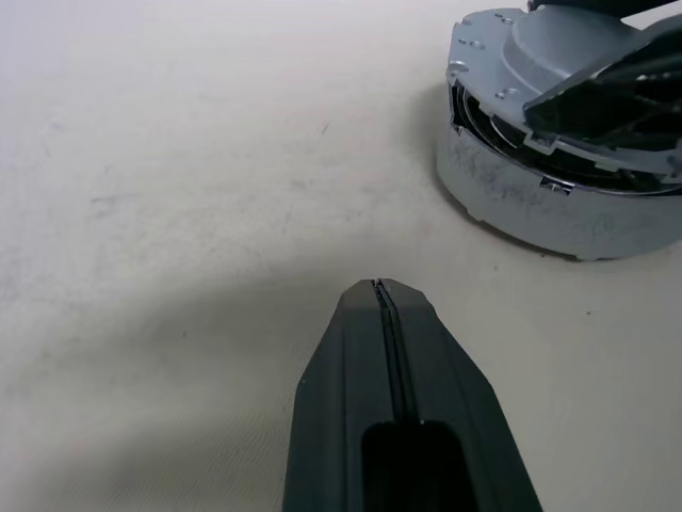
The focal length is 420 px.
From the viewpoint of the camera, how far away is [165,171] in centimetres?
15.3

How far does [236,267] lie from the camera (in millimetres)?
125

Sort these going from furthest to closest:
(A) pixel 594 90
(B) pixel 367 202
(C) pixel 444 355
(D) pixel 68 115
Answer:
(D) pixel 68 115
(B) pixel 367 202
(A) pixel 594 90
(C) pixel 444 355

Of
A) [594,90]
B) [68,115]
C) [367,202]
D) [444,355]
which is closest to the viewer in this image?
[444,355]

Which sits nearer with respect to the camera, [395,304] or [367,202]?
[395,304]

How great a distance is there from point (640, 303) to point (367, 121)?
11.5cm

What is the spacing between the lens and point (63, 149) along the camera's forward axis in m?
0.162

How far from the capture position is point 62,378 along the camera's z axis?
0.103 m

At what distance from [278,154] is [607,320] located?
0.121 meters

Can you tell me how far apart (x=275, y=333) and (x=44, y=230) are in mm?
87

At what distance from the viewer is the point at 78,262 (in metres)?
0.126

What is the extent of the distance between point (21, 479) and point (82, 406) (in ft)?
0.056

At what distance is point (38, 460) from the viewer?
0.299 feet

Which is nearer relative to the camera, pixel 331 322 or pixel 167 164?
pixel 331 322

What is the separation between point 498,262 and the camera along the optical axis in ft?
0.414

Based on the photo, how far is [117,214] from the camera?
0.456ft

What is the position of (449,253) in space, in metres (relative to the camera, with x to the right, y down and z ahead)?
(0.033, -0.001, 0.129)

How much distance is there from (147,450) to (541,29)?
0.156 meters

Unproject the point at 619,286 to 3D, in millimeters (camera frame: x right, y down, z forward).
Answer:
(81, 8, 121)

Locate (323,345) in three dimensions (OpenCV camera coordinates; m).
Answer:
(-0.003, 0.016, 0.077)

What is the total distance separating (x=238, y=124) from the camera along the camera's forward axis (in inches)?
6.76

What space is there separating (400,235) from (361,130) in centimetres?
5.7

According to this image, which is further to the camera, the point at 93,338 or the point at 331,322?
the point at 93,338
